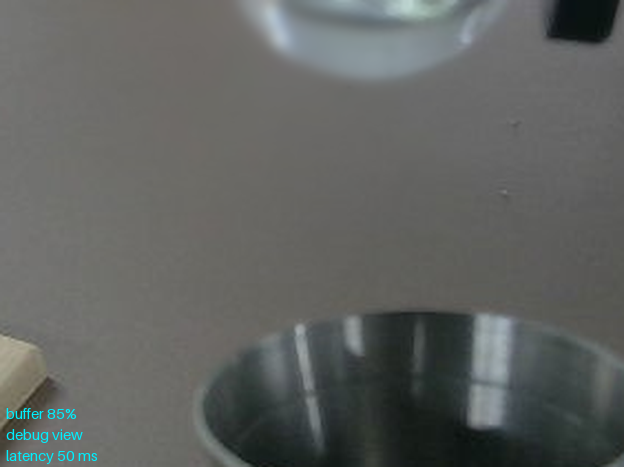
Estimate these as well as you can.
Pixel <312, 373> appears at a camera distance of 12.9 cm.
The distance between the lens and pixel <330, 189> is 48.2 cm.
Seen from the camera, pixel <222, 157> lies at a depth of 51.0 cm.
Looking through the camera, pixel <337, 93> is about 54.9 cm away.
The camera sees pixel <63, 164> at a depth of 51.9 cm.
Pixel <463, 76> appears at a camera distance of 55.1 cm.
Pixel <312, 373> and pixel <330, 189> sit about 35.5 cm from each other.
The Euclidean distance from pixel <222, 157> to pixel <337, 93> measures 7.9 cm.
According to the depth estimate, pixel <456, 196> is 46.9 cm from the camera.
